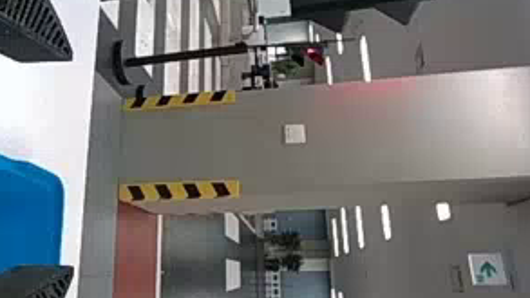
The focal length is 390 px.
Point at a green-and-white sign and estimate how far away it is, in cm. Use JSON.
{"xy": [487, 262], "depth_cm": 296.5}
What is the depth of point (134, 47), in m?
3.036
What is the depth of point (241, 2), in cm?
830.7
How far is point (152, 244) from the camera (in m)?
3.158
